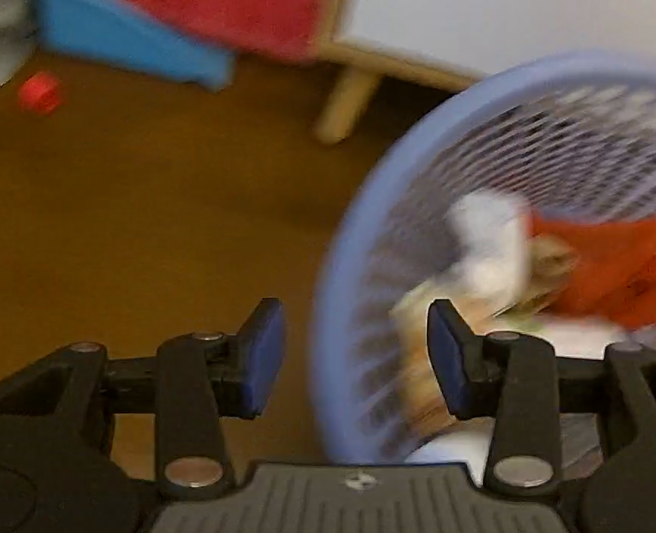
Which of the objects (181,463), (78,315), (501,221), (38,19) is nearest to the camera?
(181,463)

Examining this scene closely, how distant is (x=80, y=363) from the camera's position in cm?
8.9

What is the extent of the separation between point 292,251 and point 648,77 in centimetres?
31.5

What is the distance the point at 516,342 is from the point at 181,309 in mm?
329

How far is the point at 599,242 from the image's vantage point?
276 mm

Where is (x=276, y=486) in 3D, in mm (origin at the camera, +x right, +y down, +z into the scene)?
(-7, 27, 66)

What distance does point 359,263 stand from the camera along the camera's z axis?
0.717 feet

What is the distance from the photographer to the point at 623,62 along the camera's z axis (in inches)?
6.75

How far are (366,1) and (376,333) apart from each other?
0.278 meters

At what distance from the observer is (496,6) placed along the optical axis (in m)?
0.383

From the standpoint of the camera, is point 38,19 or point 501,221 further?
point 38,19

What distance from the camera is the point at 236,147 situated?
506mm

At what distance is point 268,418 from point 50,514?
0.311 metres

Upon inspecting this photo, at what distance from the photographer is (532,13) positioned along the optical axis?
38.2 centimetres

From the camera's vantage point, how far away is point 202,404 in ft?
0.262

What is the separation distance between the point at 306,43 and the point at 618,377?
22.00 inches

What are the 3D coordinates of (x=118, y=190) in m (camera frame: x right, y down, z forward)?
(-0.177, -0.059, 0.448)

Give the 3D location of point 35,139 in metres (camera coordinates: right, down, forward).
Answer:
(-0.274, -0.108, 0.462)

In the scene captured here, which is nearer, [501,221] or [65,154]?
[501,221]

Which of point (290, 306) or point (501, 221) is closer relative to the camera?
point (501, 221)

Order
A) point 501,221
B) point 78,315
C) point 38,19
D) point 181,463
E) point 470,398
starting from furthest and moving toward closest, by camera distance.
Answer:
point 38,19
point 78,315
point 501,221
point 470,398
point 181,463

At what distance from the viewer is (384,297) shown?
0.250 m

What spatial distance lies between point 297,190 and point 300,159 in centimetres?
4.1
